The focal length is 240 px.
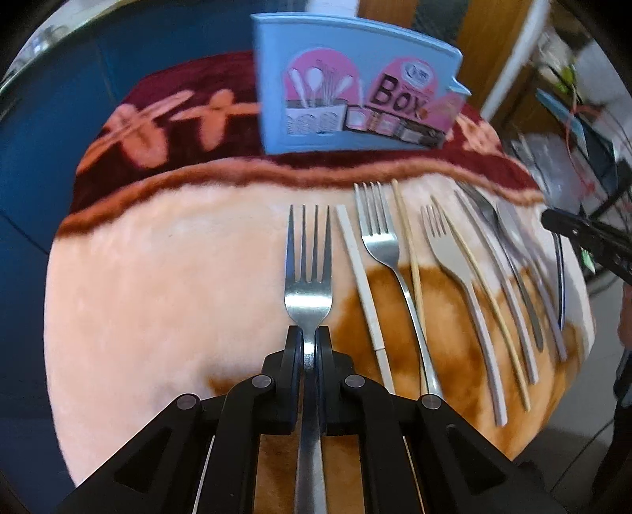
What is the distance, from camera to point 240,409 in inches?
2.49

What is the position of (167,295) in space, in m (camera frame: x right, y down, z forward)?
(-0.082, 0.014, 0.121)

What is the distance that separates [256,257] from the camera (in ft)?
0.45

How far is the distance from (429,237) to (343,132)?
0.338ft

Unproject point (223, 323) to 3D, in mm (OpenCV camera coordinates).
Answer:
(-46, 27, 120)

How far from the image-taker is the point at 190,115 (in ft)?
0.62

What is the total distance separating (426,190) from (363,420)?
0.17 m

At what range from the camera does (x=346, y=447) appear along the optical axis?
0.10 metres

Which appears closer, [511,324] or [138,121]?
[511,324]

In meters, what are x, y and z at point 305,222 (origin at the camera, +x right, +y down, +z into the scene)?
(-0.003, -0.029, 0.145)

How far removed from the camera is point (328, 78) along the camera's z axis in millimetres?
124

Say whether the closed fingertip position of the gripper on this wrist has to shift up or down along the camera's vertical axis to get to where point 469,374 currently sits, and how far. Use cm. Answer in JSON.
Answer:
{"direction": "down", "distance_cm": 3.0}

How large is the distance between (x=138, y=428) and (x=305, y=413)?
0.10m

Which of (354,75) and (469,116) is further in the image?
(469,116)

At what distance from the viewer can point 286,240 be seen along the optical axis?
0.464 ft

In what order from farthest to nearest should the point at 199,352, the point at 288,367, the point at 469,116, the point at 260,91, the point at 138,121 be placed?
1. the point at 469,116
2. the point at 138,121
3. the point at 260,91
4. the point at 199,352
5. the point at 288,367

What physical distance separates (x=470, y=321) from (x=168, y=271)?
0.19m

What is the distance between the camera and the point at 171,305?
12.0 centimetres

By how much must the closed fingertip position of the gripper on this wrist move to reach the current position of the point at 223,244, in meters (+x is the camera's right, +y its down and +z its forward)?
(-0.051, -0.050, 0.006)

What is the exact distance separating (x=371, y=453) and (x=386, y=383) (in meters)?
0.07

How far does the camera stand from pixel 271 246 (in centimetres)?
13.9

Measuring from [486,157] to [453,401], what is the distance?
10.75 inches

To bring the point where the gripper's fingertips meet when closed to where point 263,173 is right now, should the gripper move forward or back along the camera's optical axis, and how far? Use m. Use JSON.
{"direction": "forward", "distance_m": 0.030}

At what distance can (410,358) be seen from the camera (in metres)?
0.12

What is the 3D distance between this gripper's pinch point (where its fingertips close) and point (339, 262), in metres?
0.04

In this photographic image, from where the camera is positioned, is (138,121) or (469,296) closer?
(469,296)

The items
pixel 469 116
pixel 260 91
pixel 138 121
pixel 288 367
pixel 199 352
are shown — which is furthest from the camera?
pixel 469 116
